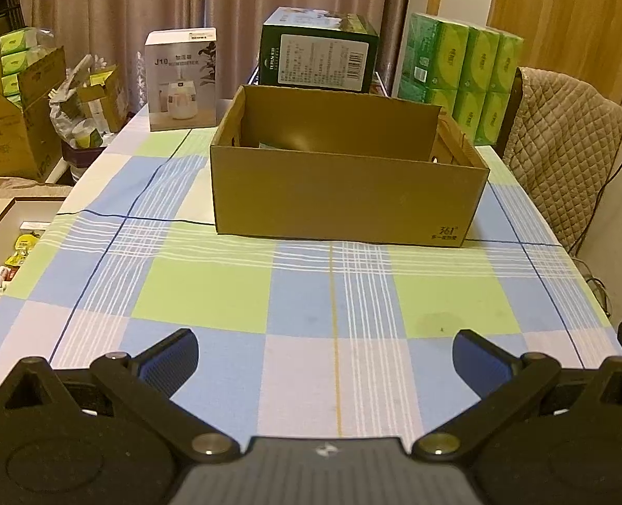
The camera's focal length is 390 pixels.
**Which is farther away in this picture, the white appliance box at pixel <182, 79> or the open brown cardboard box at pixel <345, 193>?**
The white appliance box.

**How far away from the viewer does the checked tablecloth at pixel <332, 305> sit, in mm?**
Depth: 421 mm.

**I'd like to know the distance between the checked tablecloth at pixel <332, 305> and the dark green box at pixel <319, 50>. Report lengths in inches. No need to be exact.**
Roughly 17 in.

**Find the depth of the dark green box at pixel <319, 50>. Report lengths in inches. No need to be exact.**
I'd say 24 in.

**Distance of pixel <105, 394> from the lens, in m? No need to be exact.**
The depth is 0.08 m.

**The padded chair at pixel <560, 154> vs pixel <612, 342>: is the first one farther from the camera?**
Yes.

